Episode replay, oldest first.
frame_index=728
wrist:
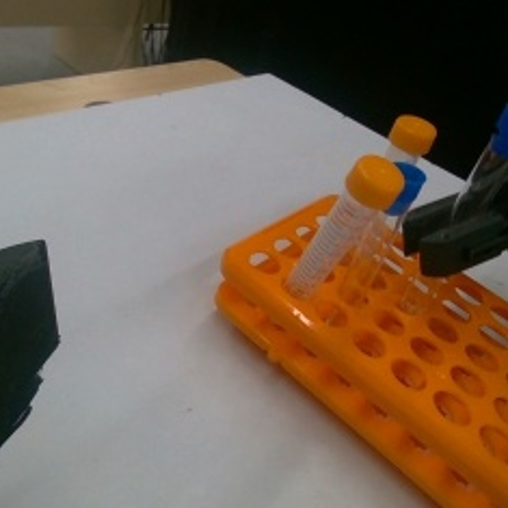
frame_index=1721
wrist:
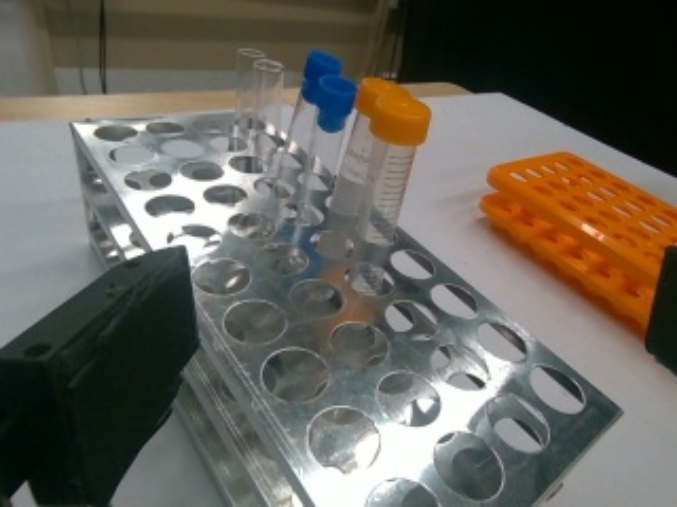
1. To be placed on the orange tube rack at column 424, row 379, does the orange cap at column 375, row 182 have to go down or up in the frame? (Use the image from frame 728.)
down
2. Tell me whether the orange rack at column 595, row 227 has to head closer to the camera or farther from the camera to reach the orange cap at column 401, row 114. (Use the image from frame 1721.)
closer
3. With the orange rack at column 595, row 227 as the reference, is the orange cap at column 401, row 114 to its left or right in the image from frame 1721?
left
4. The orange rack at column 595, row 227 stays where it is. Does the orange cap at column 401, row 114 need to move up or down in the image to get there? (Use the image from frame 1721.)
down
